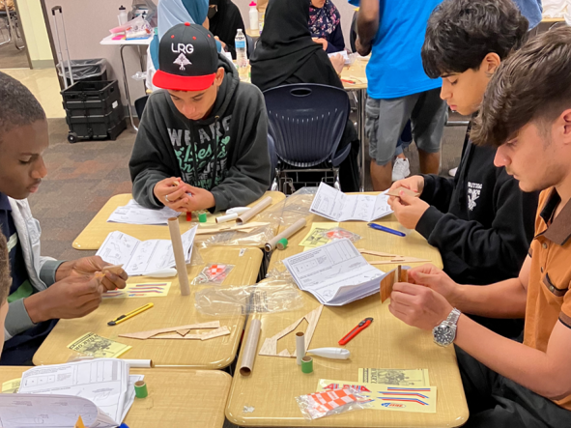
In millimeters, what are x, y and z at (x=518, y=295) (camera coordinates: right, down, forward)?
(615, 215, 1428)

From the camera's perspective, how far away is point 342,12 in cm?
535

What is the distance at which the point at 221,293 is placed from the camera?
147cm

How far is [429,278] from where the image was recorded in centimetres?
141

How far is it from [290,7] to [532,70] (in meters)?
2.19

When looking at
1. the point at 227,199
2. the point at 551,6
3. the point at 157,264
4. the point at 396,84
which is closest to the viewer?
the point at 157,264

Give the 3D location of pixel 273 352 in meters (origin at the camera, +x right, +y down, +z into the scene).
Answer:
(-0.03, 0.32, 1.25)

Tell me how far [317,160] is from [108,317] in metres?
1.91

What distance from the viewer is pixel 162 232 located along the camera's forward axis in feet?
6.01

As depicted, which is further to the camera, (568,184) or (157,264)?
(157,264)

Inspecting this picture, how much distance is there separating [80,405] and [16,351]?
63 cm

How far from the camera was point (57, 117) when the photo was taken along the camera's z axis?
578 centimetres

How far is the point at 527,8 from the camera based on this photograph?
3.04 m

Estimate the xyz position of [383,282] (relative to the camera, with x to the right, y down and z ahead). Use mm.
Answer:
(232, 163, 1280)

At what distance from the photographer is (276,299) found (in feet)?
4.73

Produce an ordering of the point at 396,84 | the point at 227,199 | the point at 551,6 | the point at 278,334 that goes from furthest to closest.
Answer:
the point at 551,6 > the point at 396,84 > the point at 227,199 > the point at 278,334

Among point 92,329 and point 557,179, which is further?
point 92,329

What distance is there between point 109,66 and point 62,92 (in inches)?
32.6

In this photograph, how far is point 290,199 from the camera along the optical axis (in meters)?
2.03

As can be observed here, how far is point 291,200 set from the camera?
202 cm

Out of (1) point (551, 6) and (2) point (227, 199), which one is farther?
(1) point (551, 6)

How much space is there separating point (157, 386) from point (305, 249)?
2.19 feet

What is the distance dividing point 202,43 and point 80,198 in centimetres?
258
